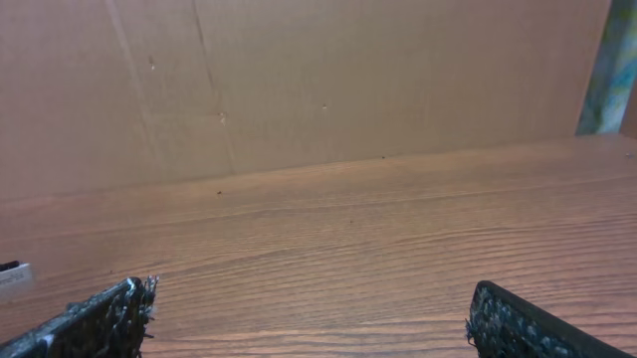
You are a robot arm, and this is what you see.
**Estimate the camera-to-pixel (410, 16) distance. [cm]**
53.9 cm

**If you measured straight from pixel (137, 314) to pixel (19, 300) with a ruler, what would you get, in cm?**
44.7 cm

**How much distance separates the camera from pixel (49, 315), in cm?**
36.0 cm

